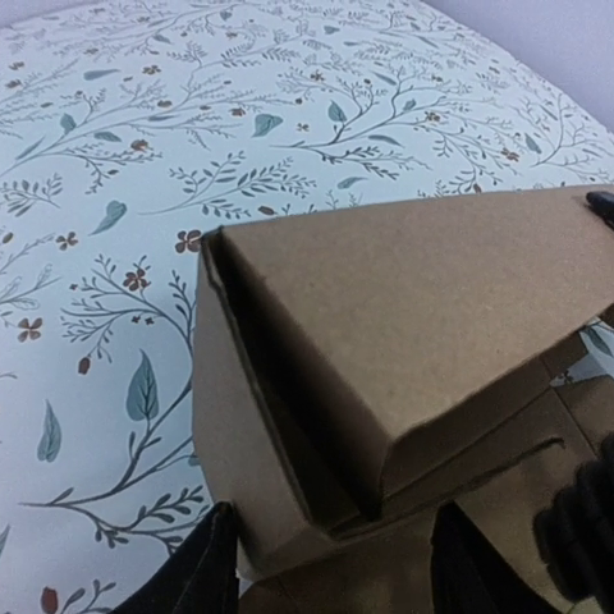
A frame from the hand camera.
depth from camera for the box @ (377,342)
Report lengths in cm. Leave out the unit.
5.5

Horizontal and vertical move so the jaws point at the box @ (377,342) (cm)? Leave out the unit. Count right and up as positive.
[0.5, 5.9]

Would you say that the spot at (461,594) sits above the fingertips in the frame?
no

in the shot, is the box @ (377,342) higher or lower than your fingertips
higher

